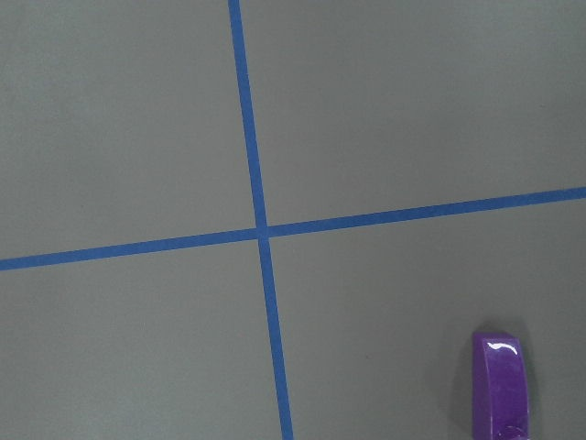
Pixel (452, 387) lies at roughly 38.2 cm from the camera.
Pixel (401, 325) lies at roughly 38.3 cm from the camera.
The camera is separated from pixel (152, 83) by 38.6 cm.
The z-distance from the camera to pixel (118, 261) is 38.8 cm.
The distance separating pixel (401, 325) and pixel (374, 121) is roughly 18.5 cm.
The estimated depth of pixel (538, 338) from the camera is 38.0 cm.
